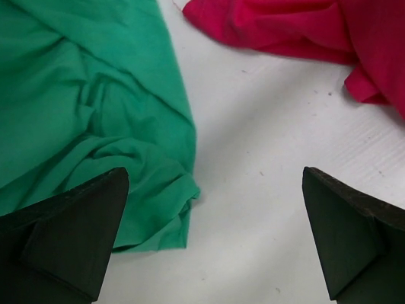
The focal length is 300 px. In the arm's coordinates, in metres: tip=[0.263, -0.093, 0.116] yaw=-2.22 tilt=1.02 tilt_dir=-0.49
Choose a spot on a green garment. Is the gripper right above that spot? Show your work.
Green garment: pixel (63, 76)
Spot straight below the gripper: (249, 174)
Error right in the image ≈ -0.154 m
Error up in the image ≈ 0.085 m
Image right, in the arm's axes = (cos(yaw), sin(yaw)) = (cos(-2.22), sin(-2.22)) = (-0.605, -0.797)
Image up, in the arm's axes = (-sin(yaw), cos(yaw)) = (0.797, -0.605)
Move = error right · image right + error up · image up = -0.154 · (-0.605, -0.797) + 0.085 · (0.797, -0.605) = (0.161, 0.071) m
New position = tip + move = (0.263, -0.093) + (0.161, 0.071) = (0.424, -0.022) m
Distance to move = √(0.161² + 0.071²) = 0.176 m
Lined up (within 0.02 m)? 0.176 ≥ 0.02, so no
